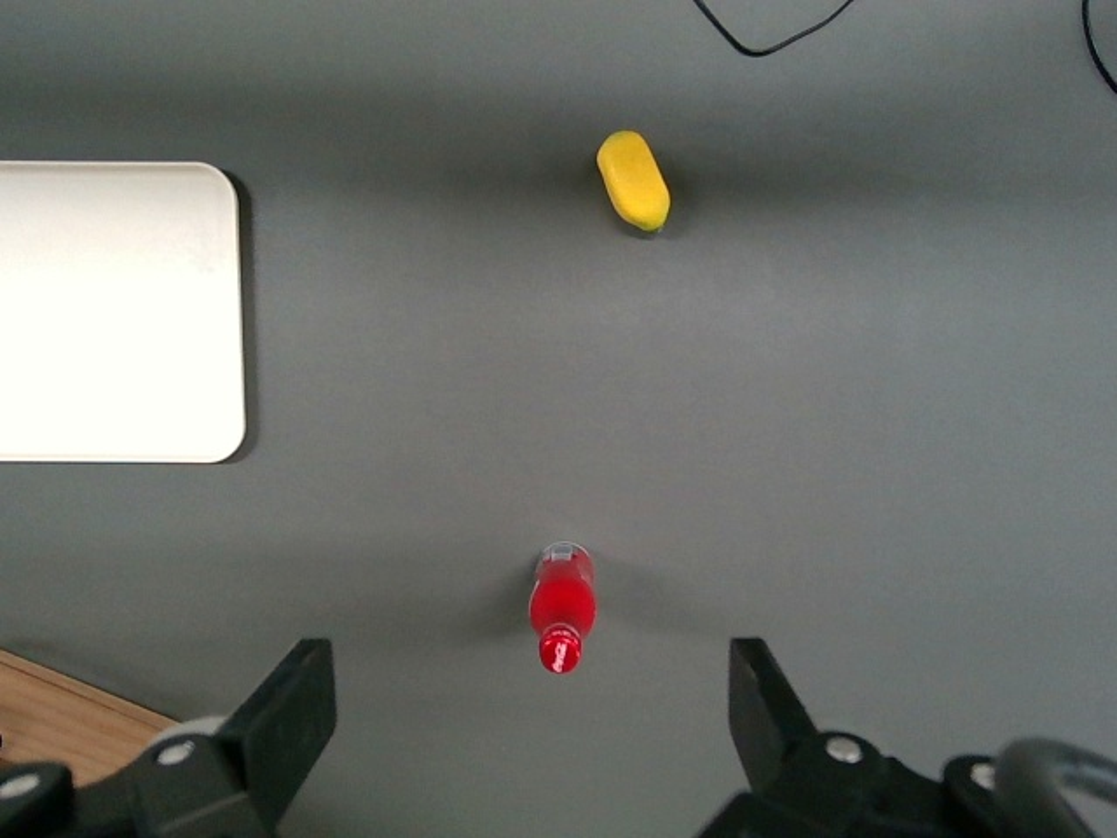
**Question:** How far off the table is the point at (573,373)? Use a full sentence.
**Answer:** Relative to the table, the height of the point at (573,373) is 0.0in.

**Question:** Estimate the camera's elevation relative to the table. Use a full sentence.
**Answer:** The camera is 24.1in above the table.

